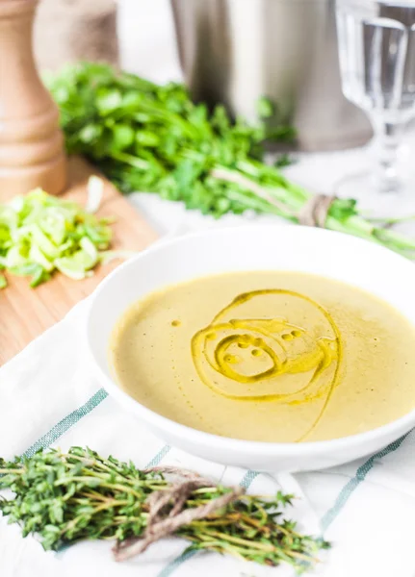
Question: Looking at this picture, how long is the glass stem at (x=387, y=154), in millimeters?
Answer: 57 mm.

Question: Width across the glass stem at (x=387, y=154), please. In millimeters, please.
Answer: 17 mm.

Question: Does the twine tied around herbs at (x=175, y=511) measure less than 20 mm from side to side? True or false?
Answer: False.

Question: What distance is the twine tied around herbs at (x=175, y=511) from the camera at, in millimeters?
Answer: 616 mm.

